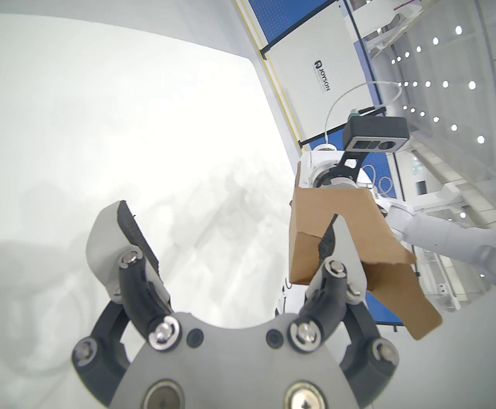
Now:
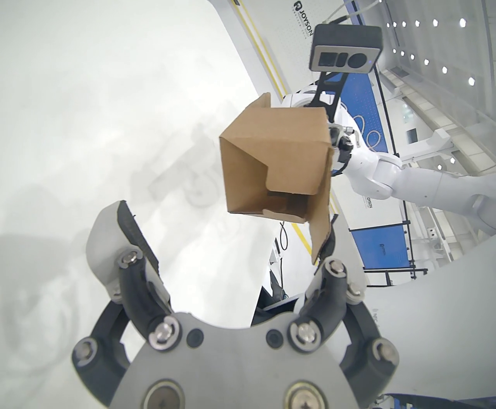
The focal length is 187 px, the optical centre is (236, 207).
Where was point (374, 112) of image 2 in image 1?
[384, 162]
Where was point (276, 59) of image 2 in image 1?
[294, 107]
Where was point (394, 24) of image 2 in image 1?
[406, 83]
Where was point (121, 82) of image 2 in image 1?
[181, 120]
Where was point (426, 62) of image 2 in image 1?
[436, 119]
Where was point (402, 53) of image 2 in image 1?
[412, 110]
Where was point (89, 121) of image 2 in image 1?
[156, 147]
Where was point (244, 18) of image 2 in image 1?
[269, 71]
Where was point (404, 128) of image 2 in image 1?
[414, 180]
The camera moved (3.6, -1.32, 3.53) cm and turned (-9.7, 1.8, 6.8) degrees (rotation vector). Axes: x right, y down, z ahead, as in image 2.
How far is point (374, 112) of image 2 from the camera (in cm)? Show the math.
Same point in image 1: (384, 162)
Lens distortion: too large to triangulate
Depth ≈ 234.9 cm
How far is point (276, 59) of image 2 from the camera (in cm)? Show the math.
Same point in image 1: (294, 107)
Lens distortion: too large to triangulate
Depth ≈ 247.8 cm
